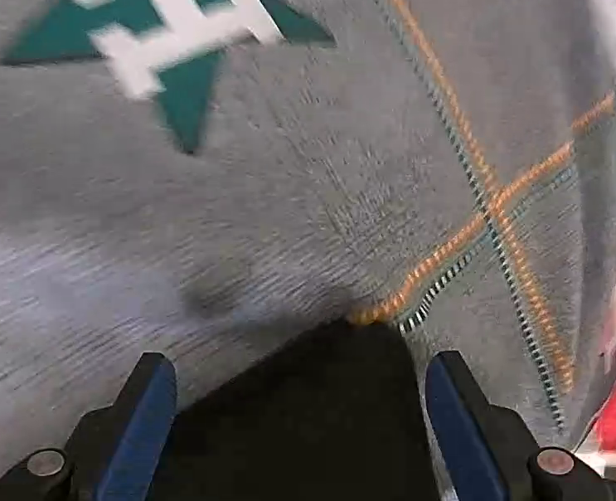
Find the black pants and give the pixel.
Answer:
[293,500]

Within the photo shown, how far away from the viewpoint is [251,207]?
185 mm

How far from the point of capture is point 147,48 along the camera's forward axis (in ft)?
0.551

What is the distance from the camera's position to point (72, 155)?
0.154 meters

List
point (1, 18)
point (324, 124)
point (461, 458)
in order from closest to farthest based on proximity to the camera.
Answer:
point (461, 458) → point (1, 18) → point (324, 124)

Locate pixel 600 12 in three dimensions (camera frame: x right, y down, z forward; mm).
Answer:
(190, -152, 264)

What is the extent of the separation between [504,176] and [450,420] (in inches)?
7.18

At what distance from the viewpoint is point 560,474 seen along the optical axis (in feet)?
0.237

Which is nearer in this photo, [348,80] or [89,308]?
[89,308]

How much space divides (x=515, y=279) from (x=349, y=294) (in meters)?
0.107

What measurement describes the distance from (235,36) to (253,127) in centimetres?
3.7

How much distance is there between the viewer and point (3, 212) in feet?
0.471

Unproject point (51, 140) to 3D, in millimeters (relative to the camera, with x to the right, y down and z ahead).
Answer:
(-85, -36, 151)

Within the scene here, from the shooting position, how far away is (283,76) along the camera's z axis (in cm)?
19.4

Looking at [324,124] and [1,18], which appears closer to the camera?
[1,18]

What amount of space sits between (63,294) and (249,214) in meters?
0.072

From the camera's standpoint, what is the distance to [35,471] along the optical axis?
71 mm

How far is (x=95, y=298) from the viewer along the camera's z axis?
0.512 ft
